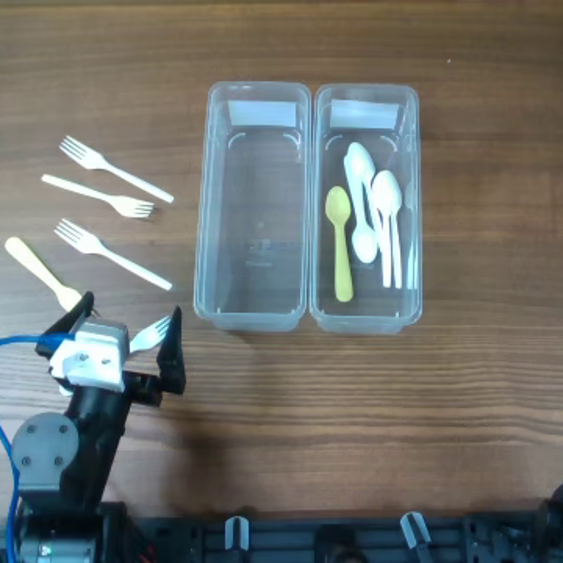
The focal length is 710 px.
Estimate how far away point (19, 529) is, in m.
0.65
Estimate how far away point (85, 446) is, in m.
0.62
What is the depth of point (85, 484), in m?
0.66
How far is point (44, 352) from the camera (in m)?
0.71
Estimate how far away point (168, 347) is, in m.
0.71
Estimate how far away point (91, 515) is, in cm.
66.2
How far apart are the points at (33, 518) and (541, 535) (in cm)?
49.3
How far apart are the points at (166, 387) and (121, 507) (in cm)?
12.6
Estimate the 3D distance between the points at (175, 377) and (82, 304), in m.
0.13
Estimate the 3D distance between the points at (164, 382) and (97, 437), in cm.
8.8
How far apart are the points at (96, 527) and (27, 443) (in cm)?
10.4
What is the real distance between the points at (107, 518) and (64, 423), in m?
0.11
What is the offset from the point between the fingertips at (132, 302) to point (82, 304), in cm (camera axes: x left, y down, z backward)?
4.9, 0.1, 1.5
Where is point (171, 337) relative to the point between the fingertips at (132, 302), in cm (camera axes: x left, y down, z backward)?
-5.0, 3.4, 4.1
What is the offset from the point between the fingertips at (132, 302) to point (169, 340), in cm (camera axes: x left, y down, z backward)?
-4.9, 3.6, 4.4
